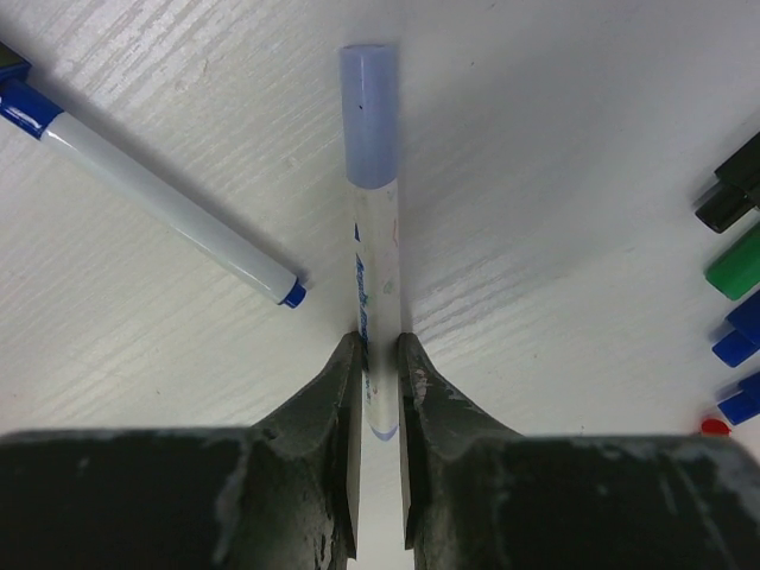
What gripper opening do I need for the blue cap located at (368, 65) (m)? Reply in plain English. Answer: About 0.012 meters across.
What is the longest dimension of the blue cap located at (368, 65) (m)? Reply in plain English. Answer: Looks like 0.031 meters.
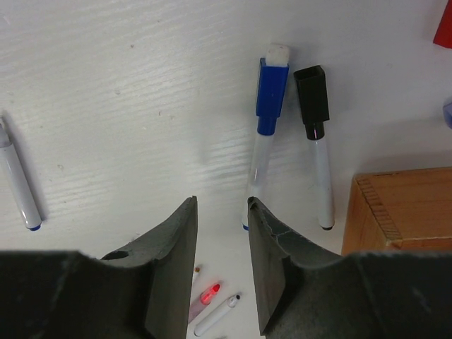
What gripper opening do I need for the black cap (m)? Reply in plain English. Answer: About 0.012 meters across.
What is the longest dimension of the black cap (m)? Reply in plain English. Answer: Looks like 0.034 meters.
